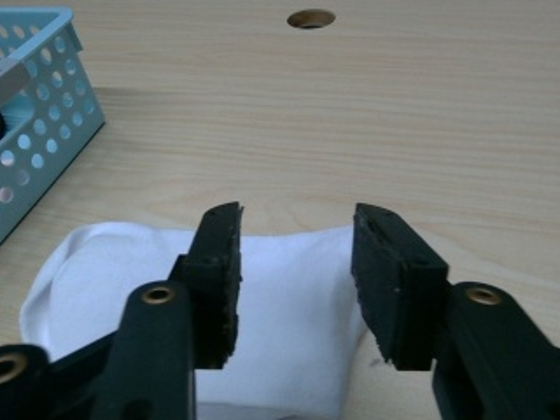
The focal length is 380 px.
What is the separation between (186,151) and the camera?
0.27 meters

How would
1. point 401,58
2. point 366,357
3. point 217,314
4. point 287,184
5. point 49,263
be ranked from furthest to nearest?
point 401,58, point 287,184, point 49,263, point 366,357, point 217,314

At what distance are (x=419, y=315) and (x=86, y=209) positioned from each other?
0.22m

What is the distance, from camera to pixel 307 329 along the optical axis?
0.553 ft

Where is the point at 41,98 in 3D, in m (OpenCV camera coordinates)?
(-0.148, -0.069, 0.227)

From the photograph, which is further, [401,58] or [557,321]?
[401,58]

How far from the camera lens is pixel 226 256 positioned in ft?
0.25

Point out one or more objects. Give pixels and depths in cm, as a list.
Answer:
- white sock [112,280]: 18.7 cm

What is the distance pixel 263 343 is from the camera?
0.17 meters

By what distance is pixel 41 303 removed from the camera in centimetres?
18.4

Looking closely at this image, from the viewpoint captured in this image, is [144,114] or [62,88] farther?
[144,114]

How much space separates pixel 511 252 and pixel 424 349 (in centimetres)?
14.8

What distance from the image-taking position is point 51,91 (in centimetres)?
23.4

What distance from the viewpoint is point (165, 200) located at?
23.5 cm

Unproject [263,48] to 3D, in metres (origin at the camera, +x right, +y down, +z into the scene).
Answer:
(-0.016, -0.153, 0.359)

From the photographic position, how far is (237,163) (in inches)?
9.98

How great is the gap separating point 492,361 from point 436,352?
2.1 centimetres

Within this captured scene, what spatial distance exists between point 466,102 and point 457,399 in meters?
0.26
